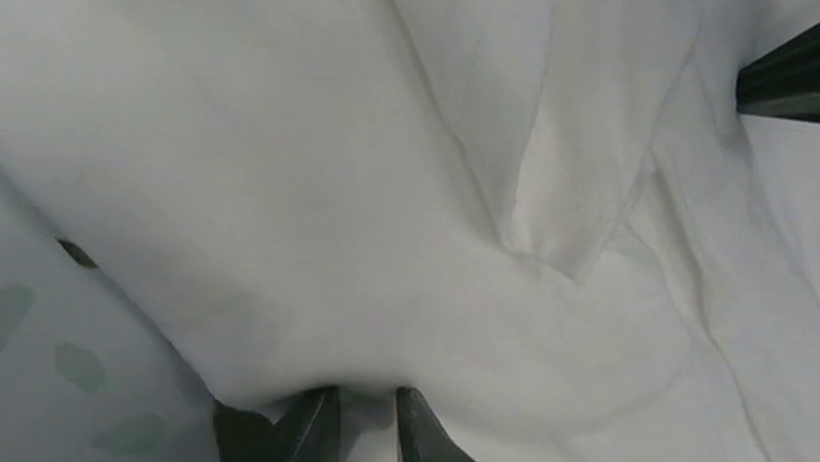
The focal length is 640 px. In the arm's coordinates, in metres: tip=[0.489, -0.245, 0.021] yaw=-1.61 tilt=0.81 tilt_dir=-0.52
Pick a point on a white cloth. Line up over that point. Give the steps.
White cloth: pixel (359, 140)
Where the gripper would land: (351, 388)
Offset right in the image ≈ 0.004 m
Offset up in the image ≈ 0.059 m
Image right, in the arm's axes = (cos(yaw), sin(yaw)) = (cos(-1.61), sin(-1.61)) = (-0.039, -0.999)
Image up, in the arm's axes = (-sin(yaw), cos(yaw)) = (0.999, -0.039)
Move = offset right * image right + offset up * image up = 0.004 * (-0.039, -0.999) + 0.059 * (0.999, -0.039) = (0.059, -0.006) m
New position = tip + move = (0.489, -0.245) + (0.059, -0.006) = (0.548, -0.251) m
Length of the move = sqrt(0.059^2 + (-0.006)^2) = 0.059 m
Lined up already (within 0.02 m)? 0.059 >= 0.02, so no
